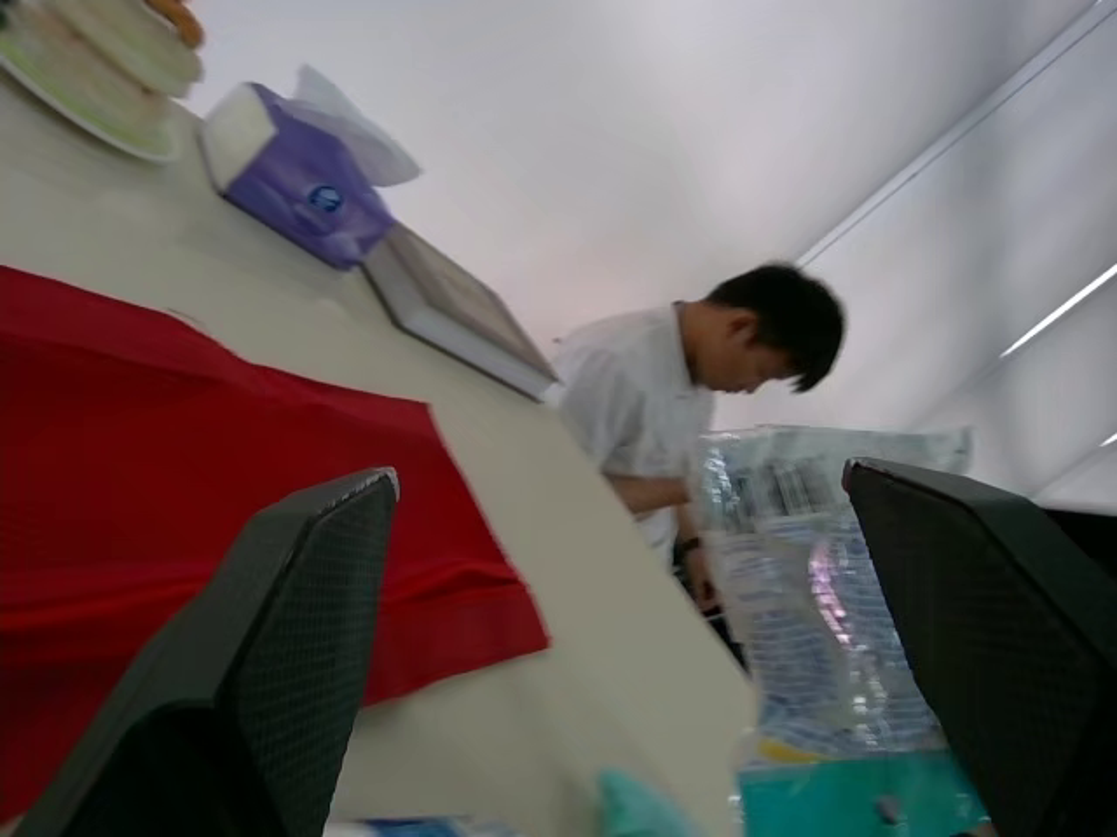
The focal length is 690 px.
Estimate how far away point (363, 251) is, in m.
0.554
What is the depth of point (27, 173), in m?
0.315
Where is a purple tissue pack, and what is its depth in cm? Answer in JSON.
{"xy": [276, 166], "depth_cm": 48.6}
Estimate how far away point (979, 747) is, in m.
0.074
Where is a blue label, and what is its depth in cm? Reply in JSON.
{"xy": [327, 199], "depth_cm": 51.9}
